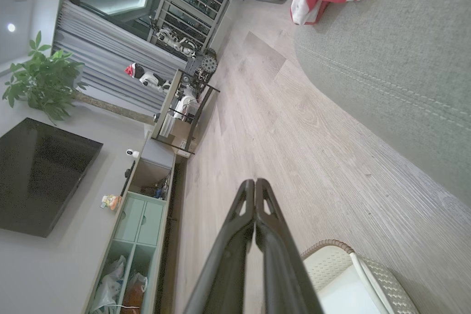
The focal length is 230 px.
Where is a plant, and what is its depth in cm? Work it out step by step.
Location: (39, 81)
Opposite edges: (17, 63), (72, 100)
Size in pixels = √((72 − 17)² + (100 − 63)²) = 66 px
Physical size ≈ 93.1 cm
Depth = focal length × physical size ÷ size in pixels = 230 × 93.1 ÷ 66 = 324.4 cm
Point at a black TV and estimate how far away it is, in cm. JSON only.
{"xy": [25, 177], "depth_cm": 190.5}
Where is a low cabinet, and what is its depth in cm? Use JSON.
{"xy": [140, 222], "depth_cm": 170.9}
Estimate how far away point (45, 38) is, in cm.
319.0
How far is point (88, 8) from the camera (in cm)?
333.6
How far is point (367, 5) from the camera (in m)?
0.242
